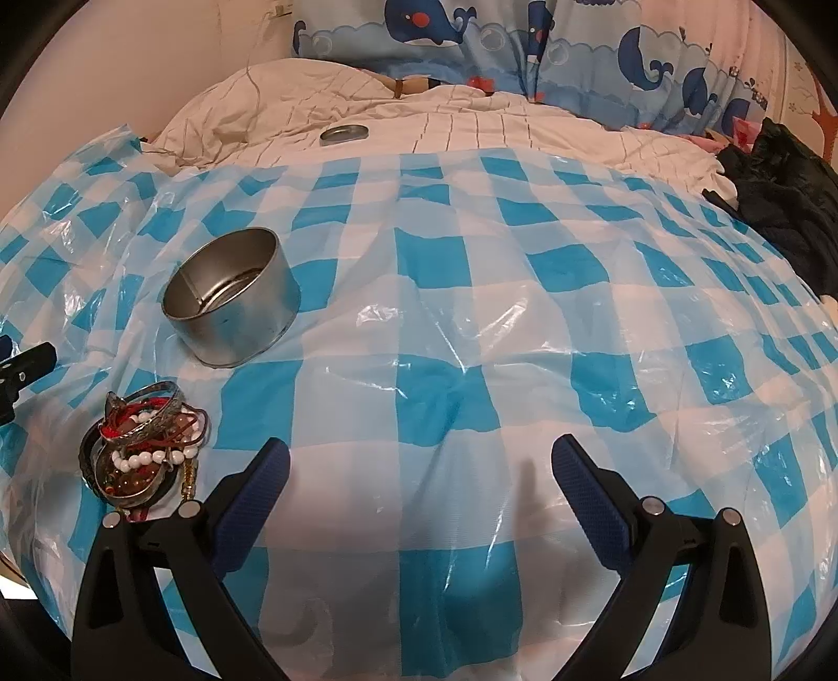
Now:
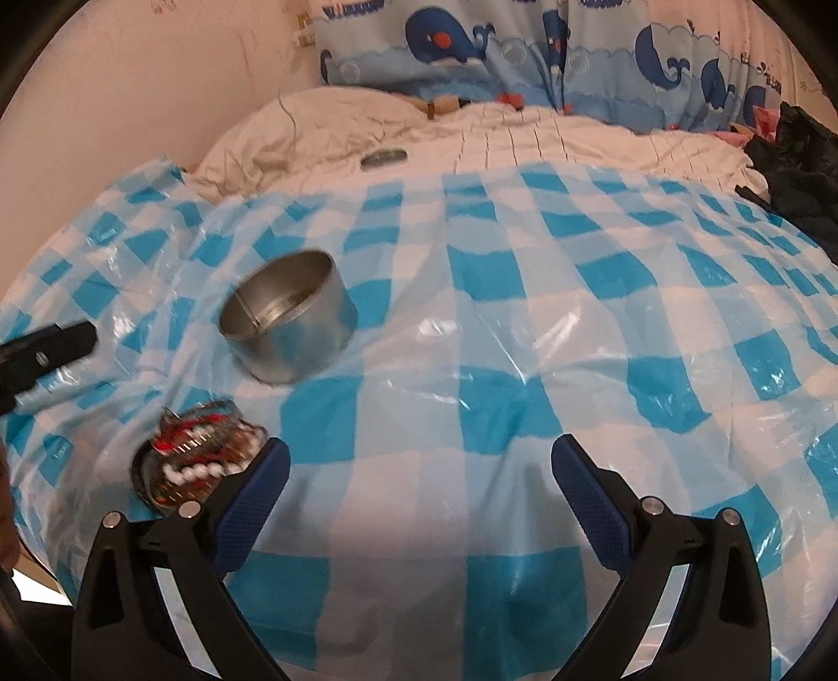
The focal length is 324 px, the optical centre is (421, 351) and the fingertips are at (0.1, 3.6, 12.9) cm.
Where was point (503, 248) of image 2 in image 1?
[452, 233]
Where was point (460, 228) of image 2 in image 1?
[410, 210]
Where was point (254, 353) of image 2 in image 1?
[196, 334]
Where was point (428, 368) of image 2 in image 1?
[367, 354]
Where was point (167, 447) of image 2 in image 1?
[113, 433]
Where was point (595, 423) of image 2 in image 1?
[533, 418]
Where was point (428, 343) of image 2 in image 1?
[367, 328]
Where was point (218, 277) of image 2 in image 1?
[166, 254]
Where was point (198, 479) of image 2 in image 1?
[143, 466]
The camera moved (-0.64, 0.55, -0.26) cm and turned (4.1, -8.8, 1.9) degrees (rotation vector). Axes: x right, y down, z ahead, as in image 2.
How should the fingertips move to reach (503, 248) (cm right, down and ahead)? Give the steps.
Match in image 1: (452, 233)
Lens distortion: small
Without the rotation = (452, 233) rotated by (-4.1, 8.8, -1.9) degrees = (498, 254)
Disparity in y = 254 - 248 = 6 px, too small to triangulate
Depth by eye: about 23.7 cm
Right of the camera: about 6.4 cm
Down from the camera: about -8.1 cm
Offset = (right, down, depth) - fingertips = (6.4, -8.1, 23.7) - (0.1, 3.6, 12.9) = (6.3, -11.7, 10.8) cm
Between the fingers? no
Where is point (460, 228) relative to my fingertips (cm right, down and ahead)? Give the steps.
Match in image 1: (410, 210)
Lens distortion: small
Without the rotation = (410, 210) rotated by (-4.1, 8.8, -1.9) degrees = (455, 236)
Disparity in y = 236 - 228 = 8 px, too small to triangulate
Depth by eye: about 25.6 cm
Right of the camera: about 3.3 cm
Down from the camera: about -10.3 cm
Offset = (right, down, depth) - fingertips = (3.3, -10.3, 25.6) - (0.1, 3.6, 12.9) = (3.2, -13.9, 12.7) cm
Between the fingers? no
